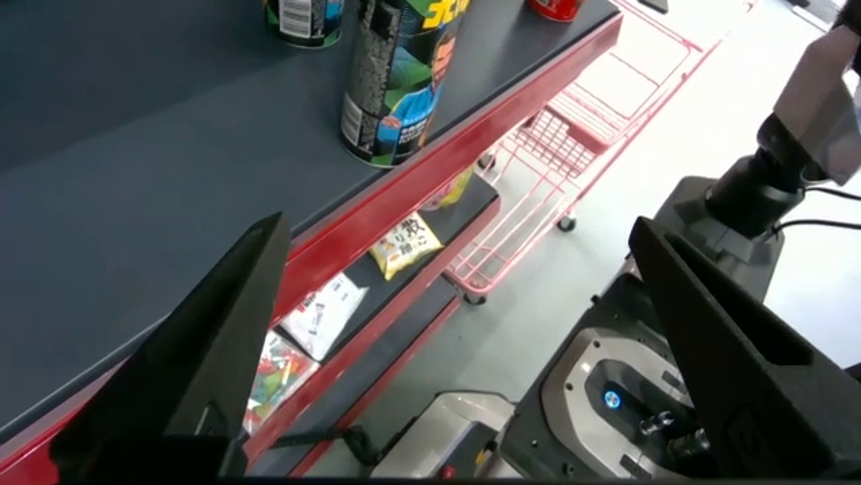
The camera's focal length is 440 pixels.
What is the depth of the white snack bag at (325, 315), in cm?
67.4
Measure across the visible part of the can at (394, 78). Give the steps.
Physical size ≈ 6.0 cm
Endpoints: (350, 71), (442, 87)
Size in pixels = √((442 - 350)² + (87 - 71)²) = 93 px
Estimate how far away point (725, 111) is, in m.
2.230
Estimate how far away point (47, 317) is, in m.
0.221
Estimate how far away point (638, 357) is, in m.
0.436
